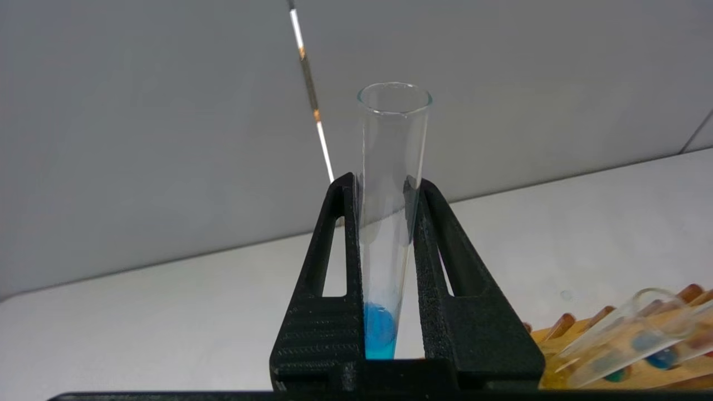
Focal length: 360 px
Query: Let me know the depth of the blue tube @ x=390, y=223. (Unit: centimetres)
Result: approximately 11.6 cm
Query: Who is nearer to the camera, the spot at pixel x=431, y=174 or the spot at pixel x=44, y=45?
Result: the spot at pixel x=44, y=45
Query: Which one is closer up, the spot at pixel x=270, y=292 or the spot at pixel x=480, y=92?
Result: the spot at pixel x=480, y=92
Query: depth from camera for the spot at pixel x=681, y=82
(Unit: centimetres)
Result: approximately 34.9 cm
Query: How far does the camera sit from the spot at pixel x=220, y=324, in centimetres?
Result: approximately 34.8 cm
